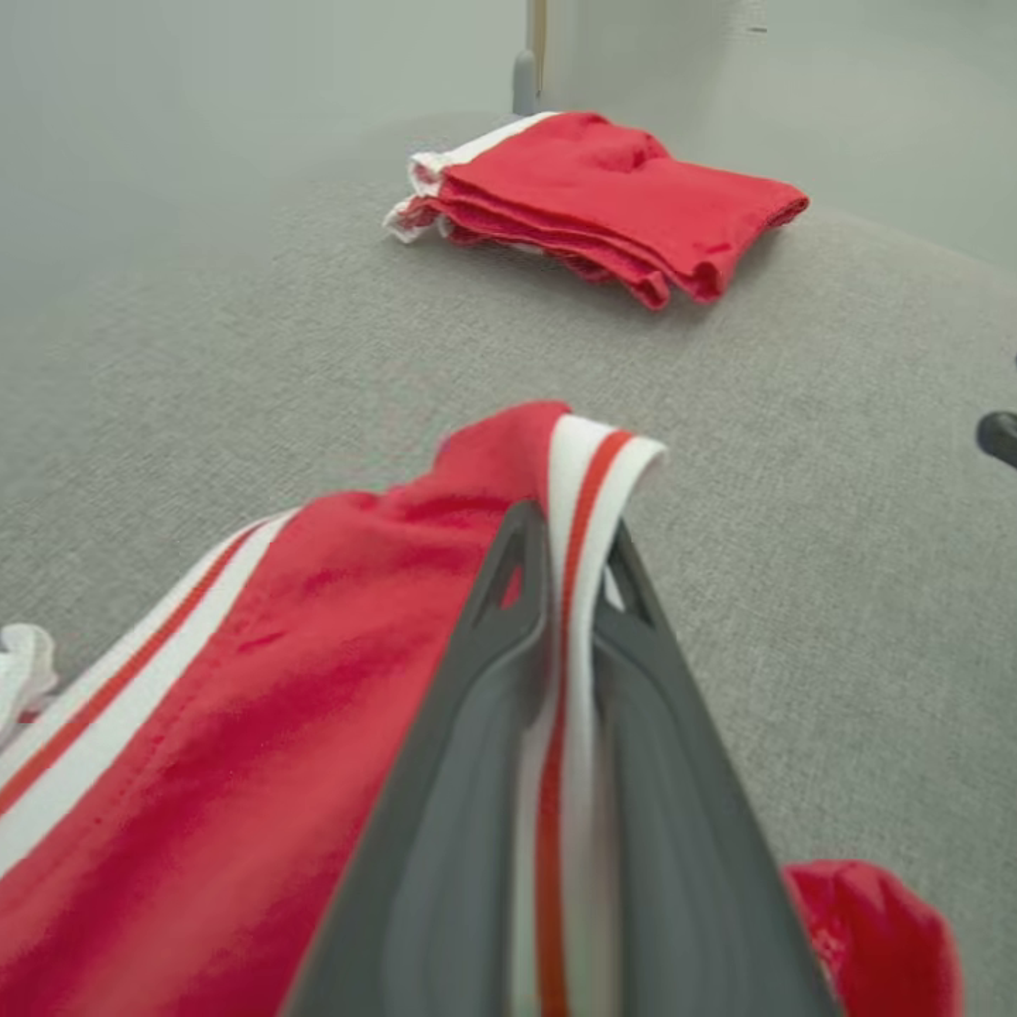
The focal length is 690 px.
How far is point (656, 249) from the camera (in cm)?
29.5
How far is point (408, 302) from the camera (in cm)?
31.3
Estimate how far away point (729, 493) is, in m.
0.25
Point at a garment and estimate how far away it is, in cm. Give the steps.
Location: (562, 185)
Endpoints: (415, 154), (751, 245)
Size in pixels = √((751 − 415)² + (245 − 154)²) = 348 px
True size ≈ 15.8 cm
Depth = focal length × true size / size in pixels = 690 × 15.8 / 348 = 31.3 cm
